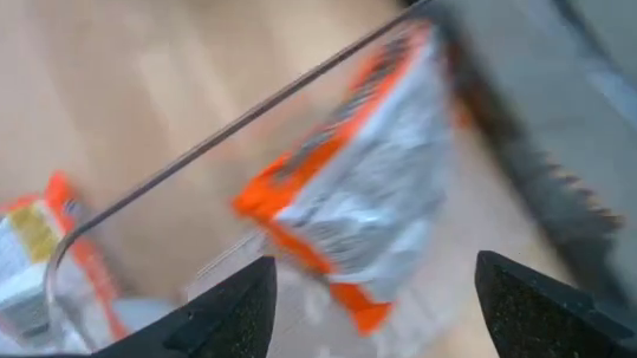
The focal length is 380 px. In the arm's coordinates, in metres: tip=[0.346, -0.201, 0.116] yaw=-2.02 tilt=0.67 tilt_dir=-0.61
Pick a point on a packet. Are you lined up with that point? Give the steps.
Packet: pixel (343, 201)
Going straight down, the gripper lands at: (329, 303)
Gap right in the image: about 0.000 m
Gap up in the image: about 0.043 m
Image right, in the arm's axes = (cos(yaw), sin(yaw)) = (cos(-2.02), sin(-2.02)) = (-0.434, -0.901)
Image up, in the arm's axes = (-sin(yaw), cos(yaw)) = (0.901, -0.434)
Move = gap right * image right + gap up * image up = 0.000 * (-0.434, -0.901) + 0.043 * (0.901, -0.434) = (0.039, -0.019) m
Goal = tip + move = (0.346, -0.201) + (0.039, -0.019) = (0.385, -0.220) m
Distance to move = sqrt(0.039^2 + (-0.019)^2) = 0.043 m
Lined up (within 0.02 m)? 0.043 >= 0.02, so no
